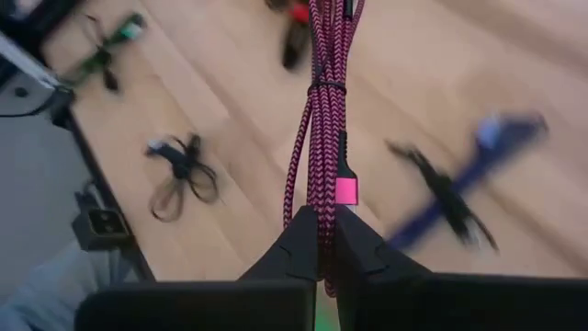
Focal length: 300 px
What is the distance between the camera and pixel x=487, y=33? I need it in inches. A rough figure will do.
Approx. 11 in
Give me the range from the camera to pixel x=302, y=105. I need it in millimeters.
Approx. 340 mm
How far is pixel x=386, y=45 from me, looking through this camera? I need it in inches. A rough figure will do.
Approx. 13 in
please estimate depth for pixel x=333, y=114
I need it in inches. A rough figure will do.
Approx. 5 in
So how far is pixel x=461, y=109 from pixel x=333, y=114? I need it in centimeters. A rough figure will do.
Approx. 22 cm
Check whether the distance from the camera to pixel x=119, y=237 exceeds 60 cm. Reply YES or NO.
NO
